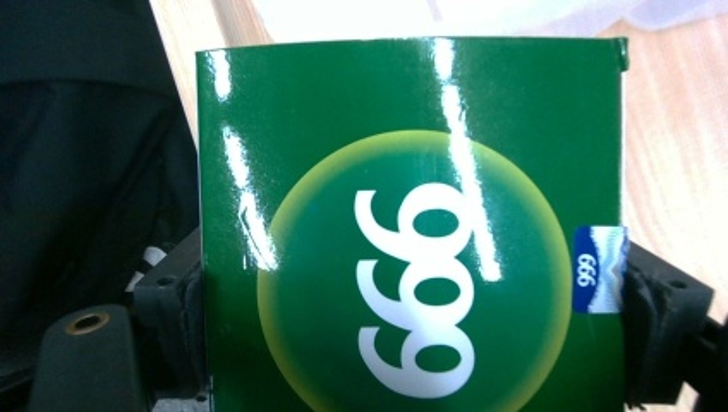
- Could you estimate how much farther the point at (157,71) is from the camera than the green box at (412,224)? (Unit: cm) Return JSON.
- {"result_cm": 19.1}
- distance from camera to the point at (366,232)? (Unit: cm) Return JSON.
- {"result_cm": 6.7}
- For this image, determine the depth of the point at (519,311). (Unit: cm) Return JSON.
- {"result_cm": 6.7}
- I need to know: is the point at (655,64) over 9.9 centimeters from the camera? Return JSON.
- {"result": true}
